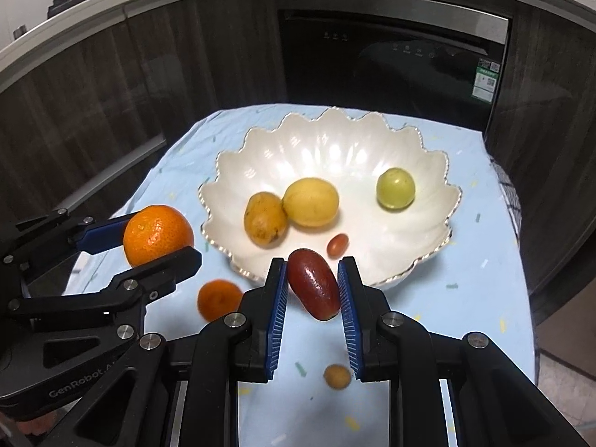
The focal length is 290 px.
For the shortest reach from an image edge to the green fruit at x=394, y=187, should the arm enter from the right or left edge? Right.
Which way do you tap the smaller orange at x=218, y=297, left or right in this view, to open the gap between it and the small red fruit at x=337, y=245? Left.
If the picture loses rows of pixels from its top, does the yellow lemon outlast the smaller orange at x=218, y=297? No.
From the camera's view, which side of the small tan fruit at x=337, y=375 should you push, left or right, to slide it toward the smaller orange at x=218, y=297? Right.
Would the dark red oblong fruit at x=314, y=284 need a longer hook than the smaller orange at x=218, y=297 to pull it in to the camera? No.
Which way should the gripper drift, right or left, to steer clear of the green fruit at x=394, y=187? Left.
